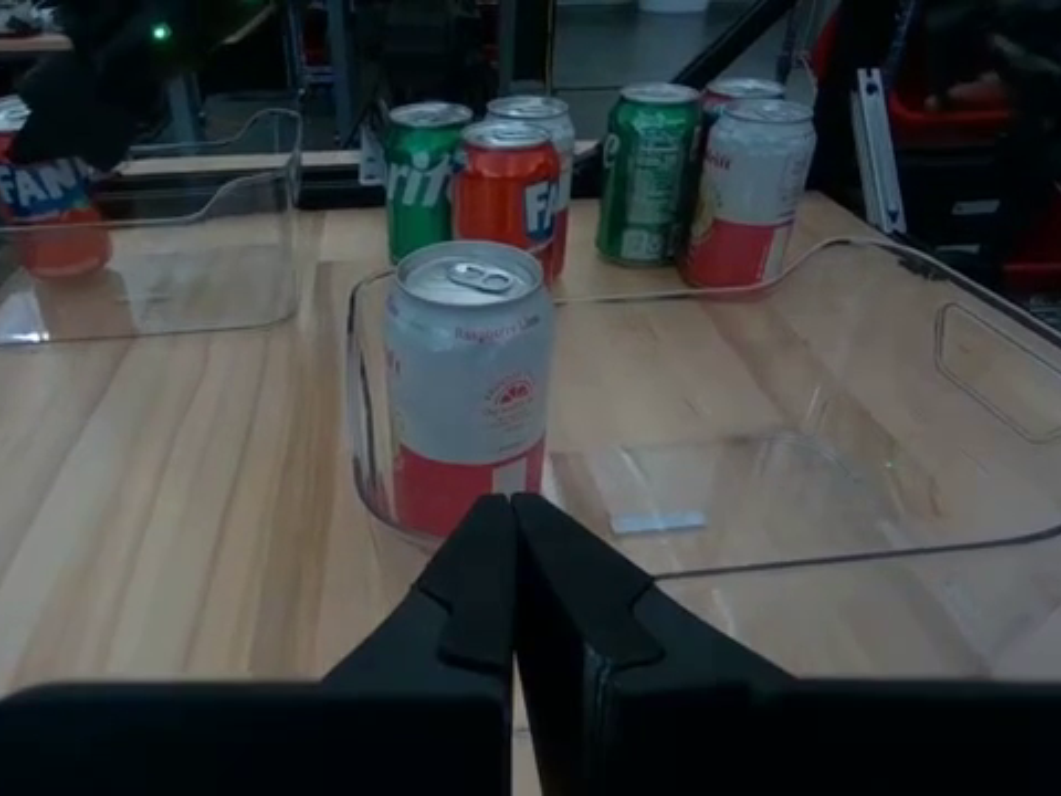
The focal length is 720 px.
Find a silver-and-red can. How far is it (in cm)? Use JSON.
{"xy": [469, 328], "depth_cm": 24.9}
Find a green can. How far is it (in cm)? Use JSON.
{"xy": [653, 129], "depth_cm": 49.3}
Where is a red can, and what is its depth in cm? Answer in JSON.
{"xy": [509, 162], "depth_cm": 41.2}
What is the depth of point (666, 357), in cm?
45.0
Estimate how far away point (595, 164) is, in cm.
67.9
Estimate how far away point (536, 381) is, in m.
0.264
